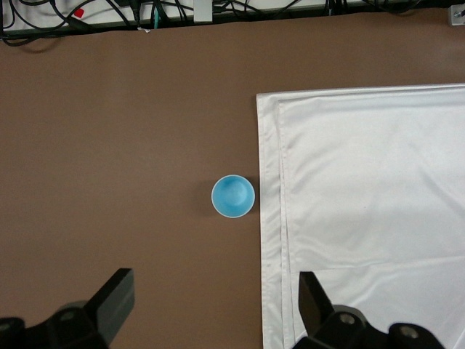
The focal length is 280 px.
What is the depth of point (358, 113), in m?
0.57
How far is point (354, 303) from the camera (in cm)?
57.5
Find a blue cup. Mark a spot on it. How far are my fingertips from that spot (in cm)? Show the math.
Where the fingertips would meet: pixel (217, 284), depth ≈ 16.4 cm
Blue cup: pixel (233, 194), depth ≈ 56.7 cm
Forward = object depth − fingertip depth = 56.7 − 16.4 = 40.3 cm
Right of the fingertips ≈ 0.8 cm
Down from the fingertips ≈ -2.9 cm
Total distance = √(forward² + right² + down²) = √(40.3² + 0.8² + (-2.9)²) = 40.4 cm
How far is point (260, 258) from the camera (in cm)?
58.2
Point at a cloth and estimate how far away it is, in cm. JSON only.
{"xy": [362, 165], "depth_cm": 57.4}
